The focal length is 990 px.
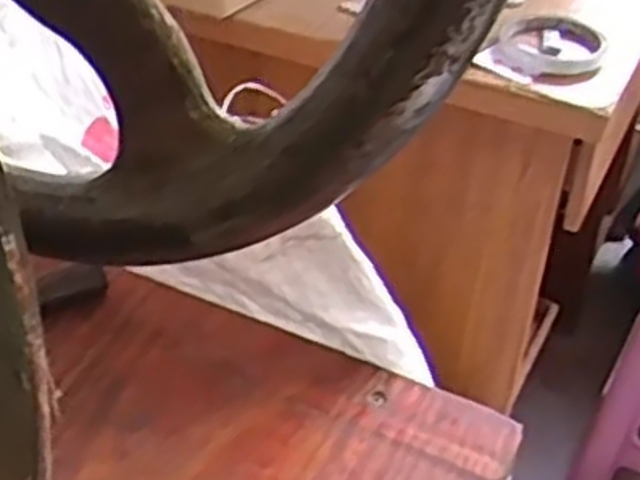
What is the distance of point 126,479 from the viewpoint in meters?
0.46

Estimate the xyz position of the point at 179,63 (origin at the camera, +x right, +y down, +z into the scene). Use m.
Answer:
(-0.047, -0.060, 0.334)

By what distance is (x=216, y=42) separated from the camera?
2.878ft

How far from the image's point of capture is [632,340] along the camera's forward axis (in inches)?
50.65

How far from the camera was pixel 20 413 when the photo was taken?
39.2 cm

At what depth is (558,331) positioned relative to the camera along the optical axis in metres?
1.62

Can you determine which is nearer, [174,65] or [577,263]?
[174,65]

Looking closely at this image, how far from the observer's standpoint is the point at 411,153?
2.954 feet

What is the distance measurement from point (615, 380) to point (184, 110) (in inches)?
43.14

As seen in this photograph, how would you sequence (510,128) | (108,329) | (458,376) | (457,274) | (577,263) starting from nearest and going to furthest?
1. (108,329)
2. (510,128)
3. (457,274)
4. (458,376)
5. (577,263)

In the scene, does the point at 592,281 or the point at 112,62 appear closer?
the point at 112,62

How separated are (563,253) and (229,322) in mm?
1077

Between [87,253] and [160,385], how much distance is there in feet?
0.42

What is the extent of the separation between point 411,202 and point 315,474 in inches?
20.25

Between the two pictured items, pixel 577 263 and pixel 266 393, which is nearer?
pixel 266 393

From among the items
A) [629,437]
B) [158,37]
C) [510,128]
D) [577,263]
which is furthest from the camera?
[577,263]

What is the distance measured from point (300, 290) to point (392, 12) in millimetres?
223

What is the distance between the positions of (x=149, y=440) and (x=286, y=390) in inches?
2.97

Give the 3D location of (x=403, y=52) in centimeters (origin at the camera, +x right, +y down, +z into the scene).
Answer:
(2.3, -5.3, 28.0)

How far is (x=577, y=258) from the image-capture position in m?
1.56

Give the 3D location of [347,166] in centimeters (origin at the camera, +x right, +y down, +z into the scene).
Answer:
(0.9, -2.3, 31.3)

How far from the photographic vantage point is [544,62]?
81.2 cm

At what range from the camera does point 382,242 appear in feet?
3.32
